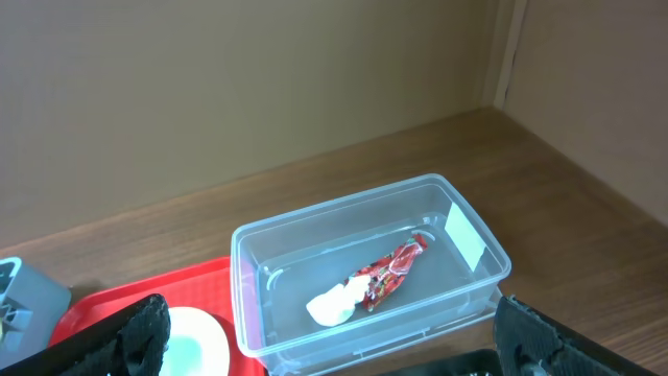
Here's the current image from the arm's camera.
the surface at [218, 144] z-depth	0.656 meters
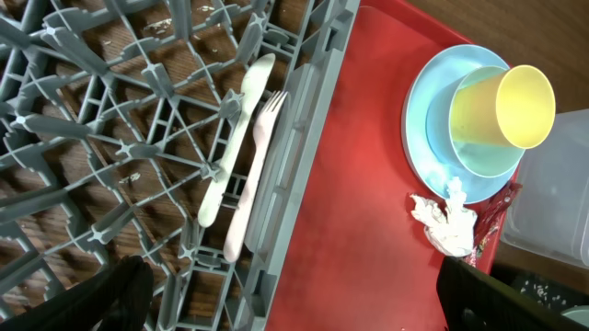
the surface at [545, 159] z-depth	0.362 meters
